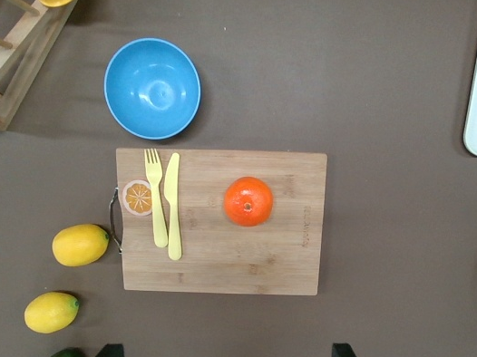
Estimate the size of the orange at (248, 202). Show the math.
True span ≈ 7.2 cm
Endpoints: (248, 177), (248, 226)
Span in pixels = 226 - 177 = 49 px
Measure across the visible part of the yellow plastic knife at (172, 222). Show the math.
True span ≈ 16.6 cm
Endpoints: (171, 157), (174, 259)
Span in pixels = √((174 - 171)² + (259 - 157)²) = 102 px
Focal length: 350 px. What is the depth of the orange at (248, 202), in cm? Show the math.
Depth = focal length × true span / span in pixels = 350 × 7.2 / 49 = 51.4 cm
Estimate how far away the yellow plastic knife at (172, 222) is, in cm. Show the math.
Depth = focal length × true span / span in pixels = 350 × 16.6 / 102 = 57.0 cm
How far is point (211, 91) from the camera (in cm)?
54.1
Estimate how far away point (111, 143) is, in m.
0.55
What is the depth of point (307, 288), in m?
0.59
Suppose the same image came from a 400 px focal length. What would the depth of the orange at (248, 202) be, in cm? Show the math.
Depth = focal length × true span / span in pixels = 400 × 7.2 / 49 = 58.8 cm
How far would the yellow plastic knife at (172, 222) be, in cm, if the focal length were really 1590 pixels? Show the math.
Depth = focal length × true span / span in pixels = 1590 × 16.6 / 102 = 258.8 cm
